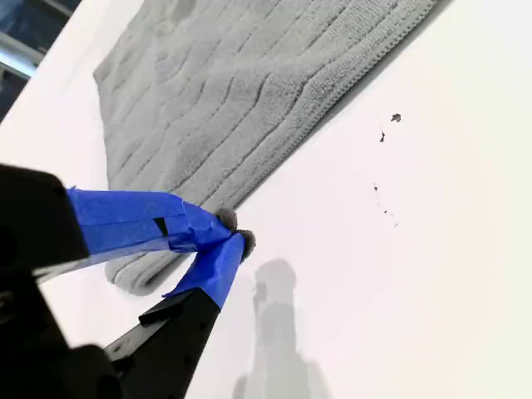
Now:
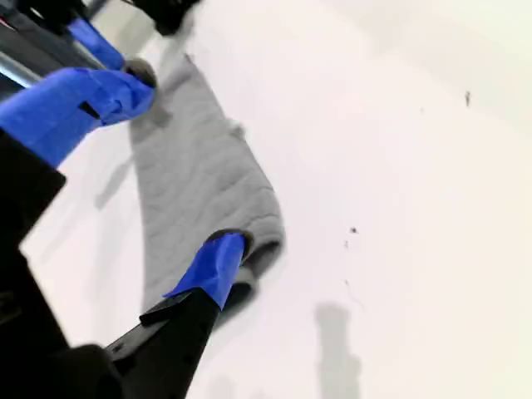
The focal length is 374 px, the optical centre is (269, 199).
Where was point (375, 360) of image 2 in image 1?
[397, 282]
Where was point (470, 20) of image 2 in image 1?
out of view
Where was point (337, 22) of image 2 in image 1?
out of view
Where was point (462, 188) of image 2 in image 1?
out of view
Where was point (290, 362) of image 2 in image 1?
[284, 273]
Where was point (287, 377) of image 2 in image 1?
[279, 291]
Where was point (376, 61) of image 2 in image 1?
out of view
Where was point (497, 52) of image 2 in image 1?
out of view
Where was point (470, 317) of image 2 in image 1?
out of view
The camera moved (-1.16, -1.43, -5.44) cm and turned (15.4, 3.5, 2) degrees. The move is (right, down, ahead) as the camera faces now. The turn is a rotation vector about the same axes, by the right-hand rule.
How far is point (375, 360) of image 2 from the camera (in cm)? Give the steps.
In image 1: (397, 282)
Lens distortion: small
Corrected for the turn = (397, 282) rotated by (-15.4, -3.5, -2) degrees = (388, 389)
Shift in y = 389 - 360 = 29 px
Pixels from centre = 389 - 199 = 190 px
Depth = (focal length * move down - pixels from centre * move ahead) / shift = (374 * (-1.43) - 190 * (-5.44)) / 29 = (-534.82 - (-1033.6)) / 29 = 498.78 / 29 = 17.2 cm
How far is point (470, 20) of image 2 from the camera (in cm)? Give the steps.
In image 1: out of view, so can't triangulate
Depth by eye ≈ 18.8 cm
